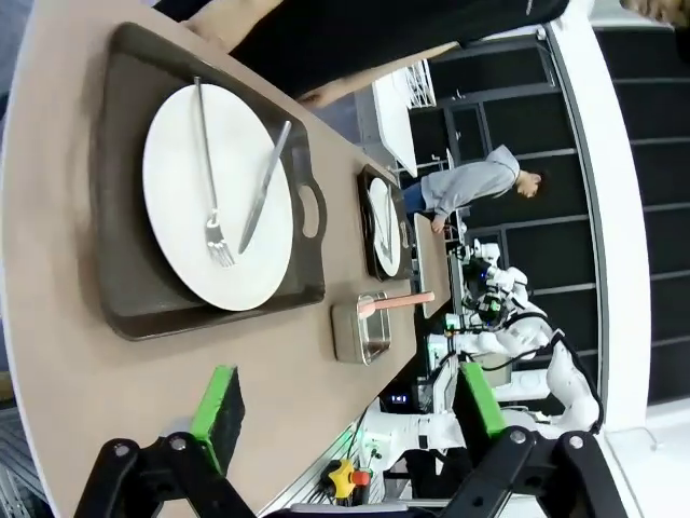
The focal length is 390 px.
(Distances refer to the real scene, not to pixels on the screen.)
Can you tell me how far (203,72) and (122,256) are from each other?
0.225 meters

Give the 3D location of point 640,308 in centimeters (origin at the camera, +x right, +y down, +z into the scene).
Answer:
(296.7, 42.9, 311.1)

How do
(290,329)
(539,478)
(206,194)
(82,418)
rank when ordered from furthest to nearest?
1. (290,329)
2. (206,194)
3. (82,418)
4. (539,478)

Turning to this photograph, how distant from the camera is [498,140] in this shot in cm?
394.7

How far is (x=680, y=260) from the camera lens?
2.948 meters

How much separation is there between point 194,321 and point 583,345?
425.0 centimetres

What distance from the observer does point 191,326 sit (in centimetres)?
33.7

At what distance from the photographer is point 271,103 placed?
1.674 ft

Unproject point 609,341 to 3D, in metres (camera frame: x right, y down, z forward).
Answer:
(2.665, 0.766, 3.253)

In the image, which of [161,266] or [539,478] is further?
[161,266]

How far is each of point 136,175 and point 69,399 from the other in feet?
0.662

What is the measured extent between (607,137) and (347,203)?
3734 millimetres

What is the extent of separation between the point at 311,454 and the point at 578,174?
13.458 ft

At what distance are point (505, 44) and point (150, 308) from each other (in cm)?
481.1

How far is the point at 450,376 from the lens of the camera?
2537 mm

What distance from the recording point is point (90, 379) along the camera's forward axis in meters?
0.253

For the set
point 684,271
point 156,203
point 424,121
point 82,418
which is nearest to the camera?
point 82,418

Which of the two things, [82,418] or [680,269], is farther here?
[680,269]

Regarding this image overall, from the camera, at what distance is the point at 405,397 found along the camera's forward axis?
7.125ft

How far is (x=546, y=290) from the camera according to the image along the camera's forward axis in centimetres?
372.6

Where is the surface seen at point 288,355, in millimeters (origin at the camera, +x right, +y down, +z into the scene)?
(-77, 127, 536)

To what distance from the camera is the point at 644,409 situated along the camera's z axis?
3.083m

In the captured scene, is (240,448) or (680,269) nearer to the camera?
(240,448)
